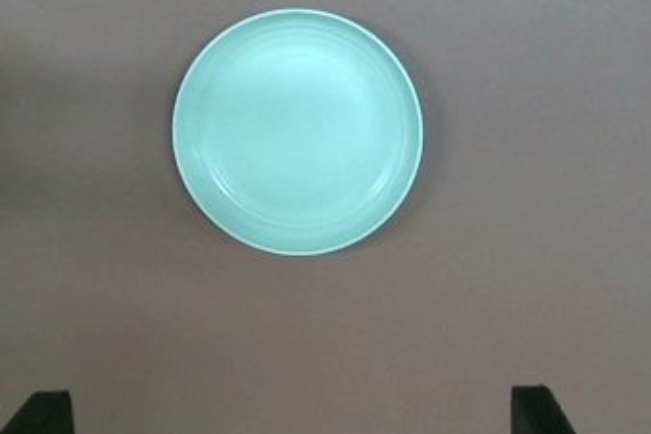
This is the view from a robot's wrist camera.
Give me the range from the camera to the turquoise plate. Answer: About 0.595 m.
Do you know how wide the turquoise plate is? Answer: About 0.195 m.
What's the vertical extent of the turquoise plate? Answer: About 0.019 m.
